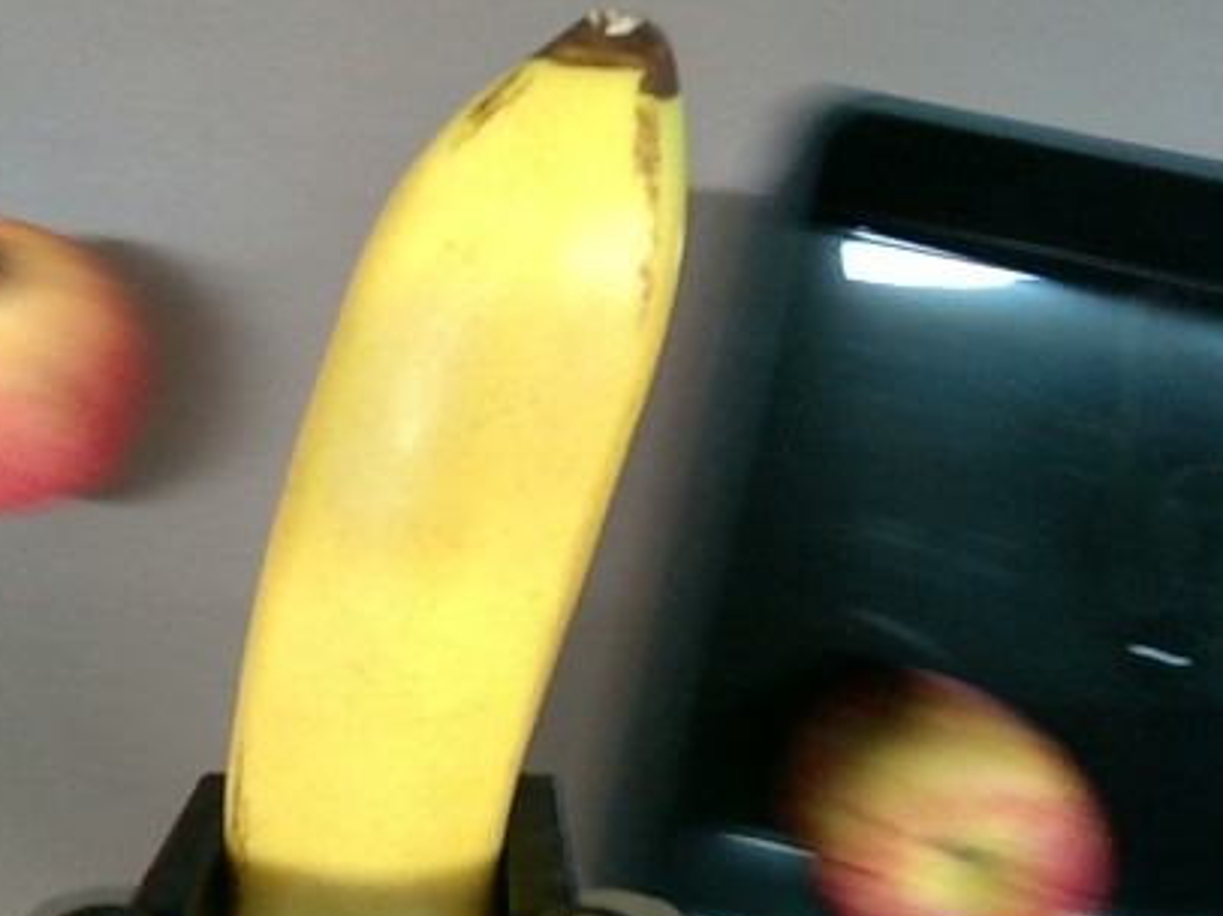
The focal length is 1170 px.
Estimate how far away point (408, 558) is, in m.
0.123
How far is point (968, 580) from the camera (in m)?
0.340
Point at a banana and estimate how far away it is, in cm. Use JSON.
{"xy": [507, 305], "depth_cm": 11.9}
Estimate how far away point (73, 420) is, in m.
0.290
